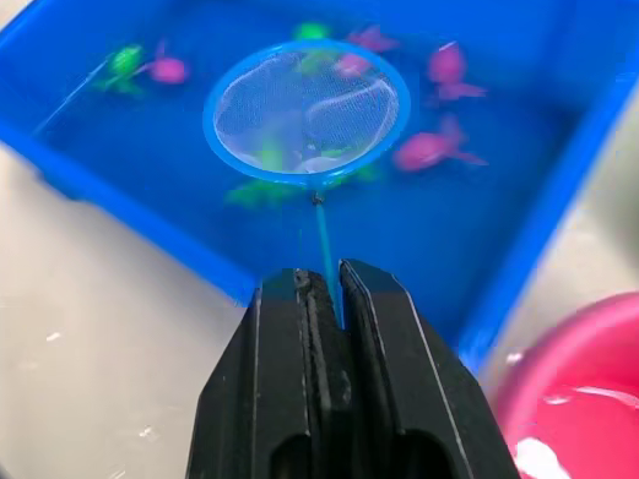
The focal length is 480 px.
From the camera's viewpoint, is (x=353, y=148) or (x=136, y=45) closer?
(x=353, y=148)

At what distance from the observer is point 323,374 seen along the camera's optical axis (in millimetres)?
64

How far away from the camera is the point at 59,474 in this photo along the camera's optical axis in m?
0.24

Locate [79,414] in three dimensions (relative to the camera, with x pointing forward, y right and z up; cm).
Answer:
(24.9, -12.8, -9.4)

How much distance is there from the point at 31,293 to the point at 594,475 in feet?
1.01

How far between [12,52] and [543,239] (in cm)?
28.4

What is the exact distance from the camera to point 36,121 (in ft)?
0.94

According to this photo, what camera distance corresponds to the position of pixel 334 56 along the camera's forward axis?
0.20 m

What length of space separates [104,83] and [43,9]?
54mm

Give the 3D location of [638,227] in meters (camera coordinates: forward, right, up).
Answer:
(0.230, 0.150, 0.006)

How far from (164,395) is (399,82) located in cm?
18.9

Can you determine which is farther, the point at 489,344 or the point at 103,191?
the point at 103,191

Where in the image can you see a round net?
(307, 112)

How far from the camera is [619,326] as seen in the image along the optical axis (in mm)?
152

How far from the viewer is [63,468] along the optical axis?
23.7 cm

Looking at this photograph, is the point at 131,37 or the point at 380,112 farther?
the point at 131,37

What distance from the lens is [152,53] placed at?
0.32 meters

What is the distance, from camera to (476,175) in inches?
9.46
